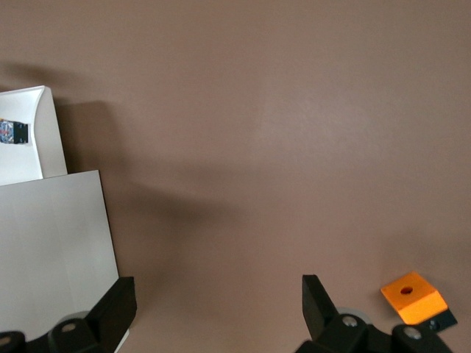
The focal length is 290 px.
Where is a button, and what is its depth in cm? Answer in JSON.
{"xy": [13, 132], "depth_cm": 45.5}
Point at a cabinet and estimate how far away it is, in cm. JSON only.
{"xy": [55, 249], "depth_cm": 42.2}
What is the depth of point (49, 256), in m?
0.409
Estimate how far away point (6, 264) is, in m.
0.344
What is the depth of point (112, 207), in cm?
57.1
